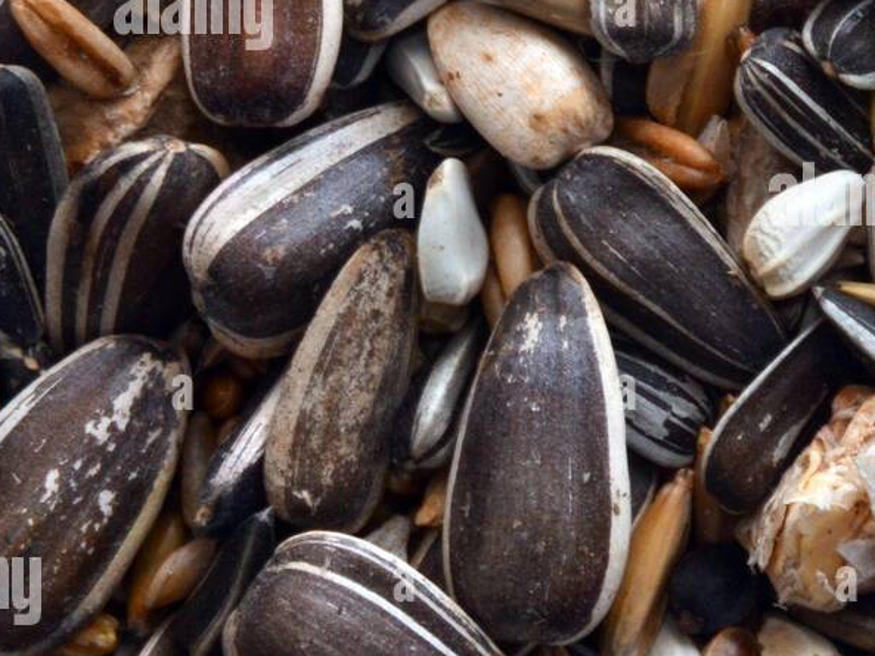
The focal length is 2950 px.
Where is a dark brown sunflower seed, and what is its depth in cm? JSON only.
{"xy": [542, 470], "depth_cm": 10.8}
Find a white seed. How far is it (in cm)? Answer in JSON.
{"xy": [450, 238], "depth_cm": 10.9}
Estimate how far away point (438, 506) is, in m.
0.111
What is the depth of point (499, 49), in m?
0.110
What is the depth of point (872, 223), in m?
0.110
